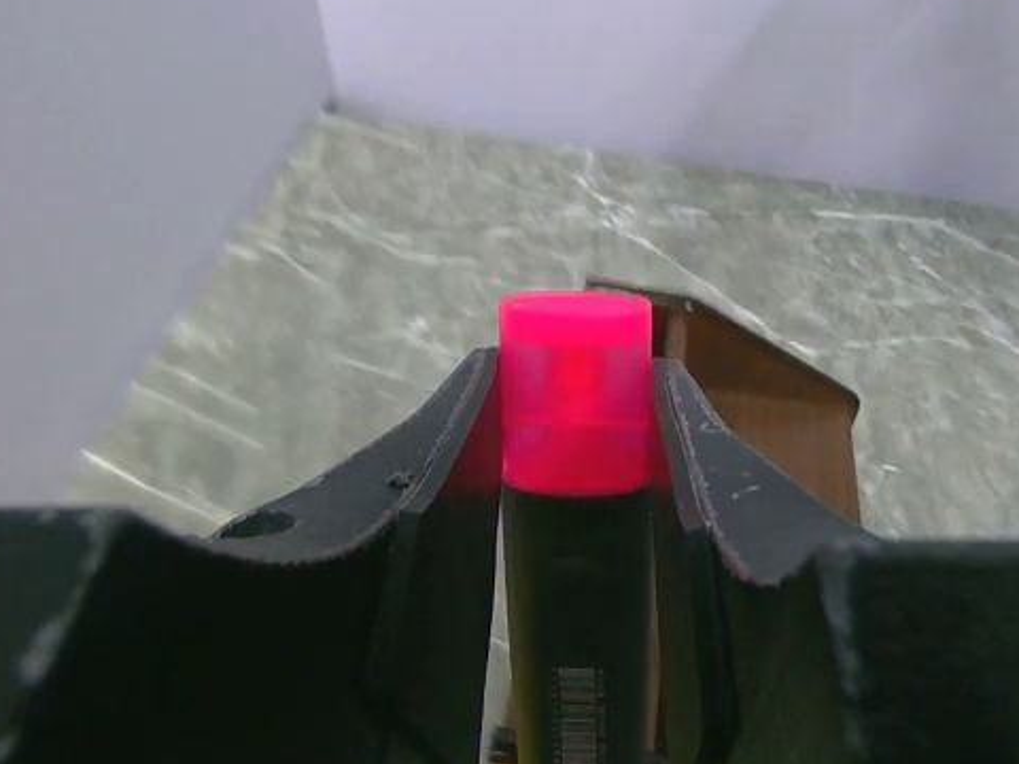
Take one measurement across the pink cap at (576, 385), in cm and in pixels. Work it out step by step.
Real size ≈ 3.3 cm
Endpoints: (576, 293), (576, 495)
Size in the image = 495 - 293 = 202 px
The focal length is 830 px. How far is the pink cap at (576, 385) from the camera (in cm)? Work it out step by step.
Depth = focal length · real size / size in the image = 830 · 3.3 / 202 = 13.6 cm
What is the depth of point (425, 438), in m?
0.102
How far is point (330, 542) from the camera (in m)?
0.069
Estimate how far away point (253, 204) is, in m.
0.571
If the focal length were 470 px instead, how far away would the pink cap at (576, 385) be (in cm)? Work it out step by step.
Depth = focal length · real size / size in the image = 470 · 3.3 / 202 = 7.7 cm
